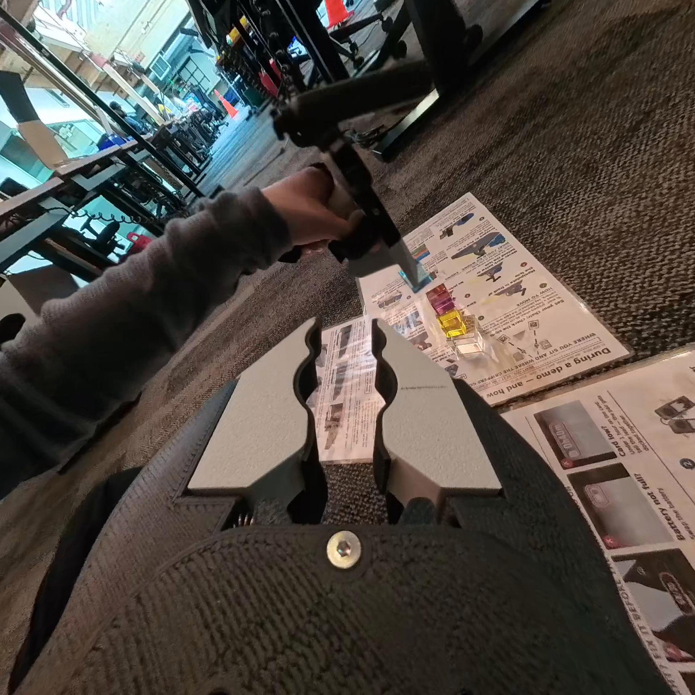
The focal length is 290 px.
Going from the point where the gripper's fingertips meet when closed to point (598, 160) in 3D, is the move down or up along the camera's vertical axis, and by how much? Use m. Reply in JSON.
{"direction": "up", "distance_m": 0.272}

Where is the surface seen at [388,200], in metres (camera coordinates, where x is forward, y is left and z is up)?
(0.774, -0.108, 0.390)

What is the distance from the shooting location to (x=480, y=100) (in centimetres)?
74.2

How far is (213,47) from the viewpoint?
8.899ft

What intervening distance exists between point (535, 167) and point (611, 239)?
0.755ft

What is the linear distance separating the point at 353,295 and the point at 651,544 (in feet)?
1.82

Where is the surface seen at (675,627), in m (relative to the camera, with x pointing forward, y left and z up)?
(0.211, -0.237, -0.202)

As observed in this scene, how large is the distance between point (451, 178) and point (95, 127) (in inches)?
274.92

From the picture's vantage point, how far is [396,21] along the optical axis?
106.1 cm

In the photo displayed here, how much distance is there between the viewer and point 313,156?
142.4 cm

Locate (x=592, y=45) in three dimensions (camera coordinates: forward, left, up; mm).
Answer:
(589, -495, 609)

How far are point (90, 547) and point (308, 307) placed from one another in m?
0.57

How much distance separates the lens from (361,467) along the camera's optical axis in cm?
43.0

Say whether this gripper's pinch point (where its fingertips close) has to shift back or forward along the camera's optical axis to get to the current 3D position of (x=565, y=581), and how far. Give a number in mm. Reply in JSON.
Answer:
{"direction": "back", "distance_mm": 104}

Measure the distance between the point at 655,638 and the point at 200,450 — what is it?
352mm

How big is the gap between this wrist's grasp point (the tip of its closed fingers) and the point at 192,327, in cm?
19.6

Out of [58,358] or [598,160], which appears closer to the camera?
[58,358]

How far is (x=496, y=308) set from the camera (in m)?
0.43

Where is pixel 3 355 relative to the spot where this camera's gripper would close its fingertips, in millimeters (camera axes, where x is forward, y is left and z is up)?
(89, 285, -20)

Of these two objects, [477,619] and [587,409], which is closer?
[477,619]

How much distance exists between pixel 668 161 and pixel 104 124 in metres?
4.19

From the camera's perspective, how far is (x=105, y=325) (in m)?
0.25

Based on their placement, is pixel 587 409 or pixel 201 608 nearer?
pixel 201 608

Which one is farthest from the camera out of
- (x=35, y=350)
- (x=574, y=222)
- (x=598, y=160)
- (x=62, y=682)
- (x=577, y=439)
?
(x=598, y=160)

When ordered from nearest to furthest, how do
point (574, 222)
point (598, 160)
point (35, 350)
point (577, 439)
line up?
point (35, 350) → point (577, 439) → point (574, 222) → point (598, 160)

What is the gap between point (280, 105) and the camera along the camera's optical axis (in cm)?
190.8

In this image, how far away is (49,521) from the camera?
111.0cm
